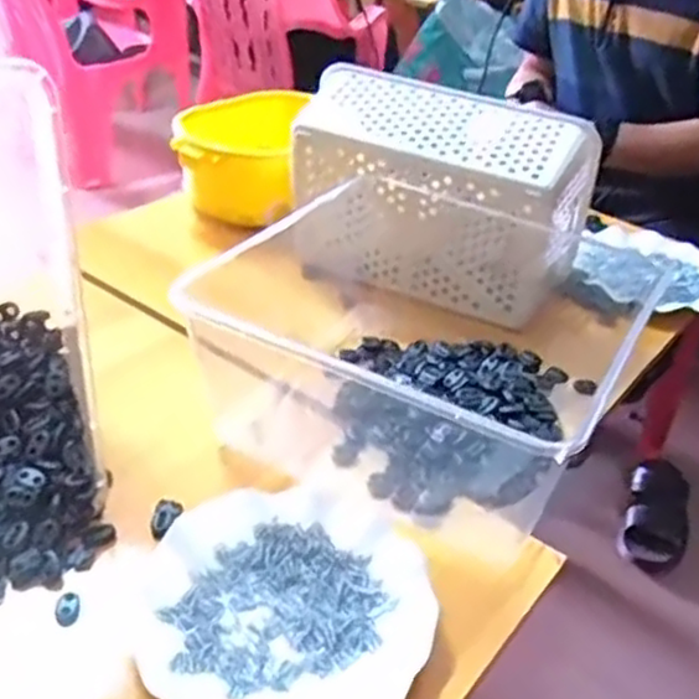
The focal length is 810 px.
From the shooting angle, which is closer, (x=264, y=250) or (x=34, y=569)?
(x=34, y=569)

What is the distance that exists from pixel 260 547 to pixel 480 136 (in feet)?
1.470

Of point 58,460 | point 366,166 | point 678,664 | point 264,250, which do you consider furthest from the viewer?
point 678,664

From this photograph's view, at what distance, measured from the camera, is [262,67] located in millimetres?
1972

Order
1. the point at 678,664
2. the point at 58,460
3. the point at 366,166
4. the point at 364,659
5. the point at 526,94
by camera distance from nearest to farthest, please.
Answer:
1. the point at 364,659
2. the point at 58,460
3. the point at 366,166
4. the point at 678,664
5. the point at 526,94

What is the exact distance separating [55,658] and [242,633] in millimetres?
110

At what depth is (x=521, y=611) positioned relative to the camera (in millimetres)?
545

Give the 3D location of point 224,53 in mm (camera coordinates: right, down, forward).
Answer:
(-305, -727, 2017)

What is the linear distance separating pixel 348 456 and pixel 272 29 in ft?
4.959

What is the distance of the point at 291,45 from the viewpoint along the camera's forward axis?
6.289 feet

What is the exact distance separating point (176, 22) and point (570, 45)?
1215 mm

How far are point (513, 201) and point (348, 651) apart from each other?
426mm

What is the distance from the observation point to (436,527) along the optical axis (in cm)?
59.6

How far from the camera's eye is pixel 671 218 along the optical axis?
1.331 m

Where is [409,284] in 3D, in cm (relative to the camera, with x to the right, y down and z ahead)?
(6.4, -6.8, 85.0)

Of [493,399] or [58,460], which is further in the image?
[493,399]

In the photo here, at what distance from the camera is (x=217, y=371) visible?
29.03 inches

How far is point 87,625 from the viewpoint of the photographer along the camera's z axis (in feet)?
1.672

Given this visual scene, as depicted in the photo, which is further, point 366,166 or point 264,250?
point 264,250

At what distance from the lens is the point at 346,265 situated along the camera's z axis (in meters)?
0.869

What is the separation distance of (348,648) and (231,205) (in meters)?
0.574

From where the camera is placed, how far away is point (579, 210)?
828mm

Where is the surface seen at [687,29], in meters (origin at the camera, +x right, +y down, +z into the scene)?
(0.508, -0.482, 1.196)
